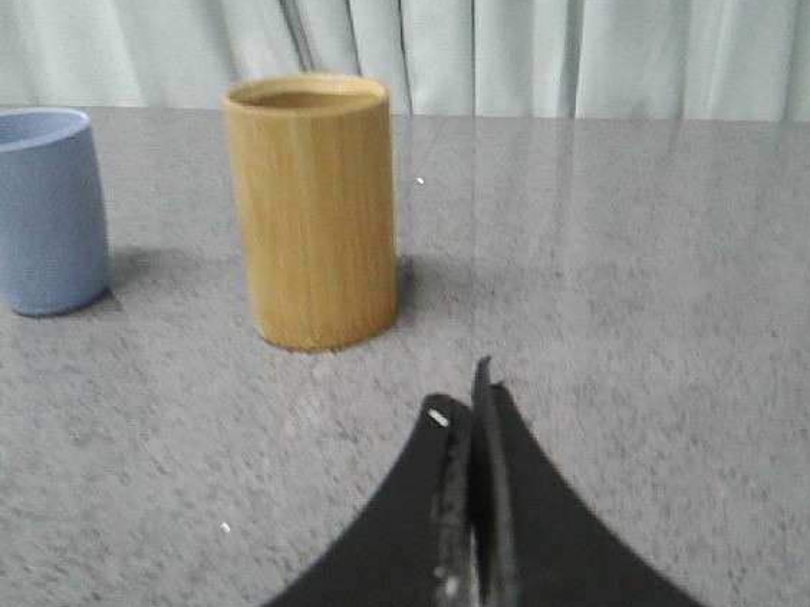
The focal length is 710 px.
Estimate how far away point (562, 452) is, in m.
0.302
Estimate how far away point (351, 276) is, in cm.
35.9
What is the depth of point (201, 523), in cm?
27.1
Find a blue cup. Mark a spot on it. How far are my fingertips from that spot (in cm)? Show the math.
Where the fingertips would meet: at (473, 445), depth ~ 11.7 cm
Blue cup: at (52, 211), depth ~ 38.1 cm
Forward = object depth - fingertip depth = 38.1 - 11.7 = 26.4 cm
Right of the fingertips ~ -21.8 cm
Down from the fingertips ~ -5.3 cm
Distance = sqrt(forward**2 + right**2 + down**2) = sqrt(26.4**2 + (-21.8)**2 + (-5.3)**2) = 34.6 cm
